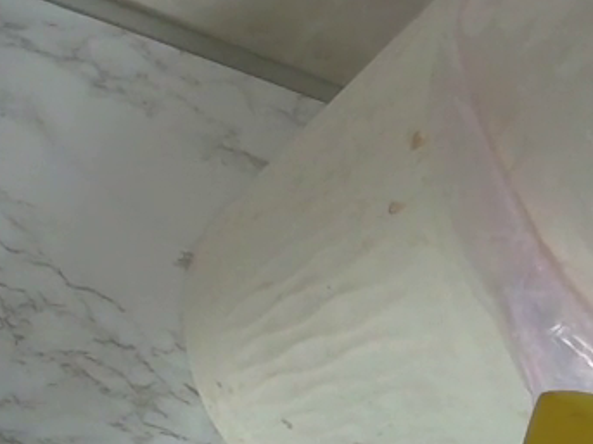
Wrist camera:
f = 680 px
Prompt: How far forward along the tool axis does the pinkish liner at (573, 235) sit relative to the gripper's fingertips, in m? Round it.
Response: Roughly 0.08 m.

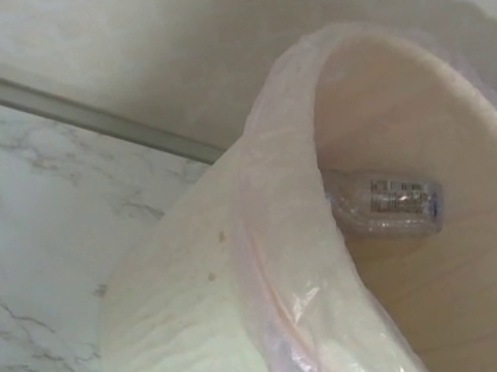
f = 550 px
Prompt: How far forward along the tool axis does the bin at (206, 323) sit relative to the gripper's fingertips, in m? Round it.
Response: Roughly 0.16 m.

